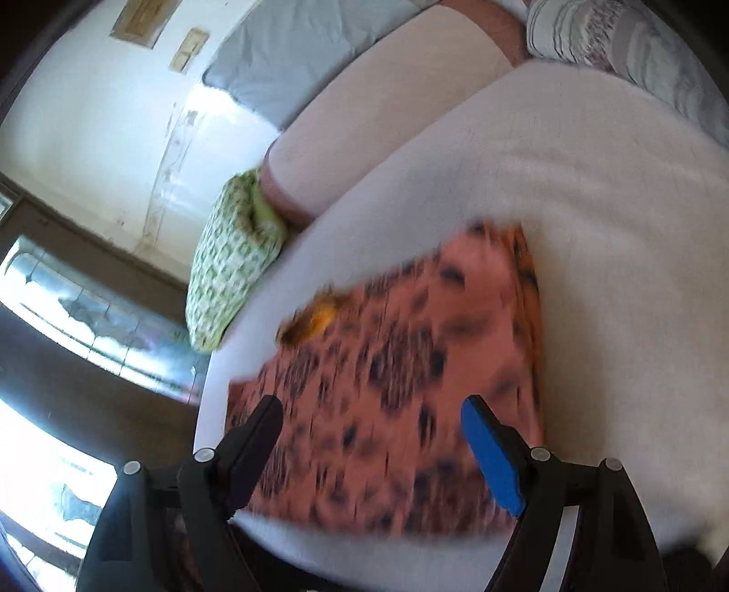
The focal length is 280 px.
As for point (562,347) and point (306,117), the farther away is point (306,117).
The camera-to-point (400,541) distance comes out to 19 centimeters.
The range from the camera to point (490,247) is 22 centimeters.
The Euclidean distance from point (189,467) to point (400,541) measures 22 centimeters.
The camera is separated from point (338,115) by 55 centimeters.
